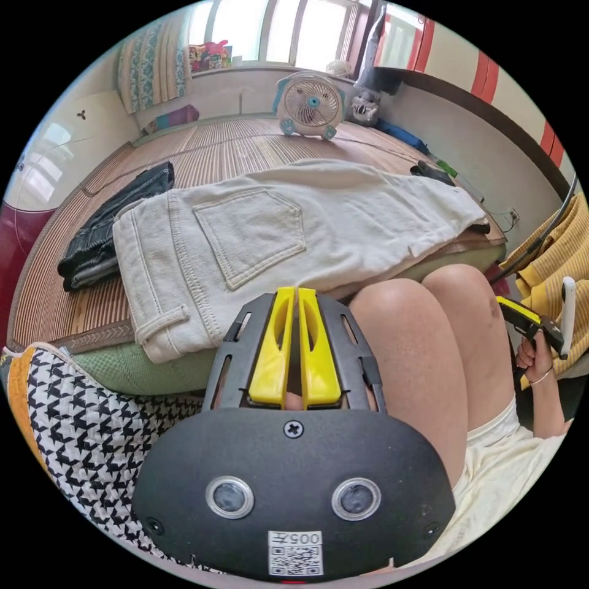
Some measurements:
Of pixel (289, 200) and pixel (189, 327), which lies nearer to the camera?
Pixel (189, 327).
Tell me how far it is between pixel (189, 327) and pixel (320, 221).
Around 26.2 centimeters.
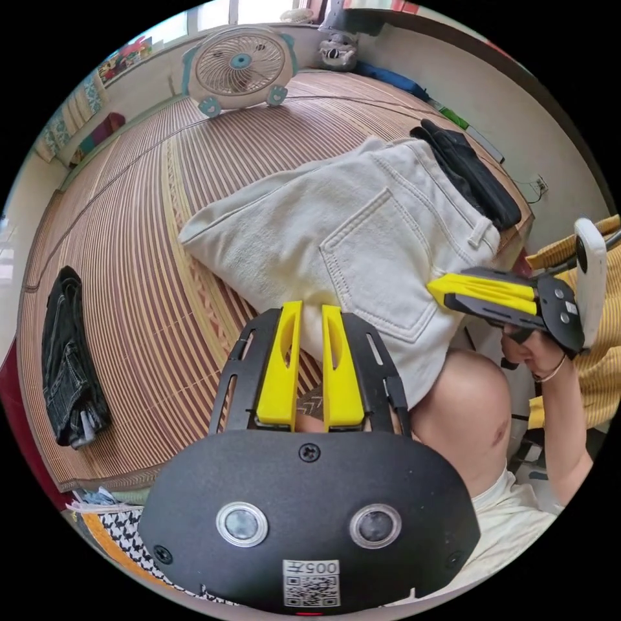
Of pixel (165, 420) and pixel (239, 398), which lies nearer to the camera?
Pixel (239, 398).
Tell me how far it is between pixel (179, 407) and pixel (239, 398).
Around 20.5 centimeters.
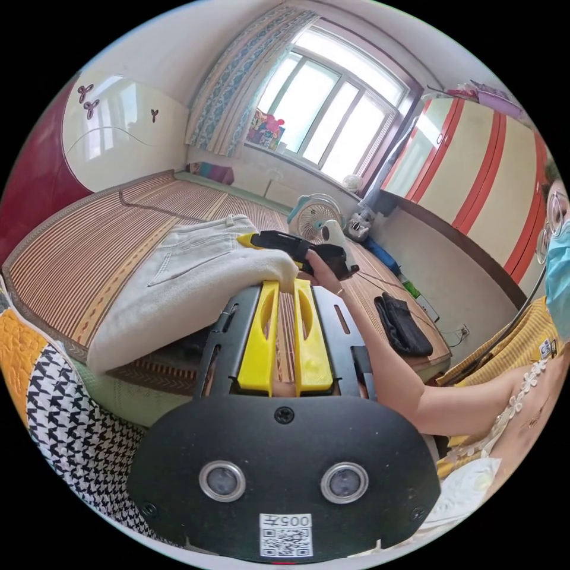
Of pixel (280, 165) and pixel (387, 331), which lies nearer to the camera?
Pixel (387, 331).
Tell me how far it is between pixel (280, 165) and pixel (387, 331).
Around 185.7 centimeters.
